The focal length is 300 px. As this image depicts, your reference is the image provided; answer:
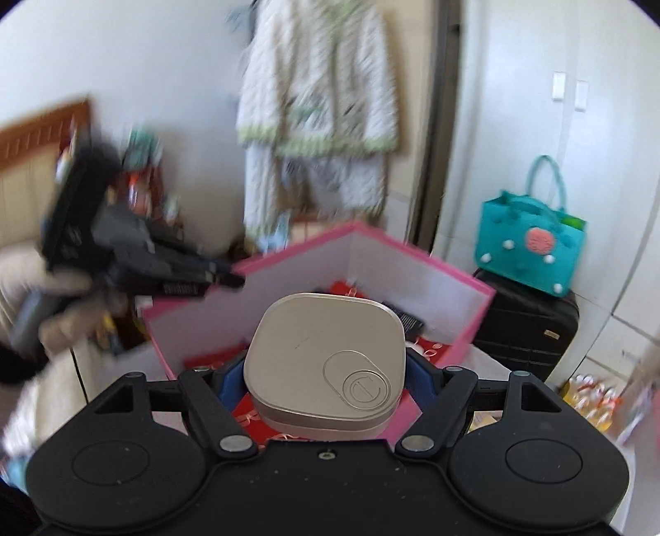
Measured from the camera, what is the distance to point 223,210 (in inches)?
61.31

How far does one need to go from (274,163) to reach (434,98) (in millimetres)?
555

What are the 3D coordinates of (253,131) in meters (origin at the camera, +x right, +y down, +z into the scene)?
(-0.215, -0.458, 0.804)

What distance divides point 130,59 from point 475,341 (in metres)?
1.700

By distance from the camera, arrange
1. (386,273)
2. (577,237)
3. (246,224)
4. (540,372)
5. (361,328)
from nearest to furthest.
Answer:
(361,328) → (386,273) → (577,237) → (540,372) → (246,224)

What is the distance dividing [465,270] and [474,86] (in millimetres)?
648

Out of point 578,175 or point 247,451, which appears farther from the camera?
point 578,175

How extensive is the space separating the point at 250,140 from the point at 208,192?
73.0cm

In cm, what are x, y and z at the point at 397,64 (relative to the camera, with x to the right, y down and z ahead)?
(27.5, -86.5, 94.4)

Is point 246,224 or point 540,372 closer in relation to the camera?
point 540,372

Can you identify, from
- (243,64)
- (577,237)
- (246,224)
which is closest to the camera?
(577,237)

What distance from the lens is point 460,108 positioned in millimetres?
799

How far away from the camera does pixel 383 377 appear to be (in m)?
0.104

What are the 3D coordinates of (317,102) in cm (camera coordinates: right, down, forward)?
(-2.8, -57.9, 83.8)

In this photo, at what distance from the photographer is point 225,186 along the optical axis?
1.492m

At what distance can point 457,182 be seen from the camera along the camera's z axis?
36.43 inches

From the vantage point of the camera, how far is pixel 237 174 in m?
1.504

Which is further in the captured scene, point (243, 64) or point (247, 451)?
point (243, 64)

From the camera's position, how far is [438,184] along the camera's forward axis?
102.4 cm

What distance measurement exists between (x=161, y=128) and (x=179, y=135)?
0.097 metres

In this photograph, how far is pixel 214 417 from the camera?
66 mm

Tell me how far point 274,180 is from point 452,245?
665mm

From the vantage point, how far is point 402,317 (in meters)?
0.379
